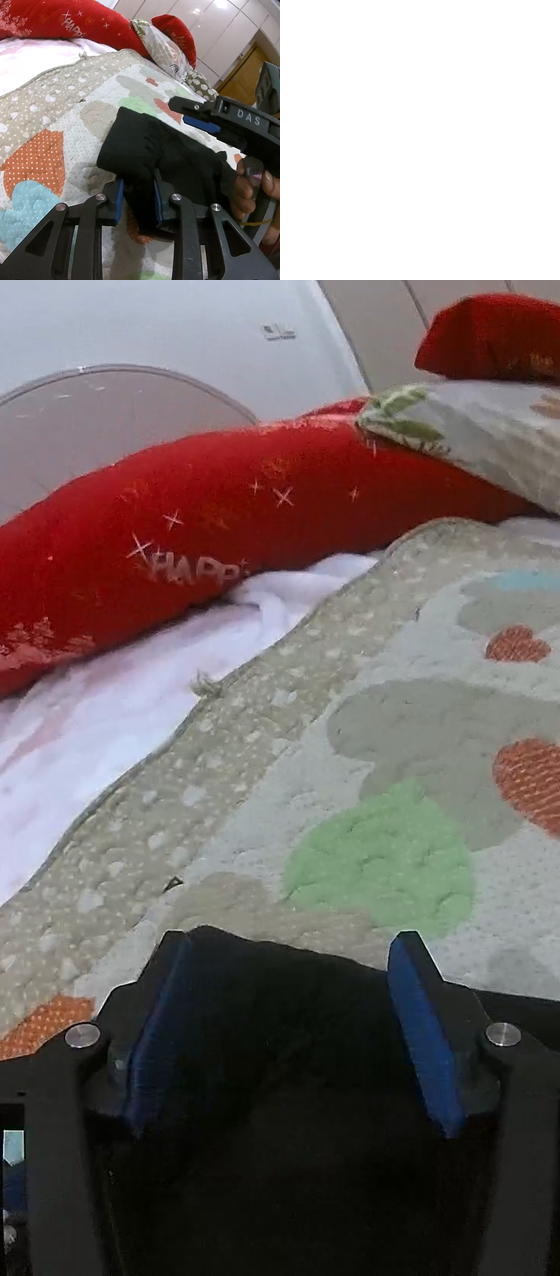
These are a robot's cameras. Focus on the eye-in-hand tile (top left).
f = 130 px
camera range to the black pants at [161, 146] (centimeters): 17.0
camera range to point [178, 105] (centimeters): 14.3
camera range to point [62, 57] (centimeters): 27.3
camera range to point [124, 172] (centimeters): 11.6
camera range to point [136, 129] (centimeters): 16.4
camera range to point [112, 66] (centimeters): 33.4
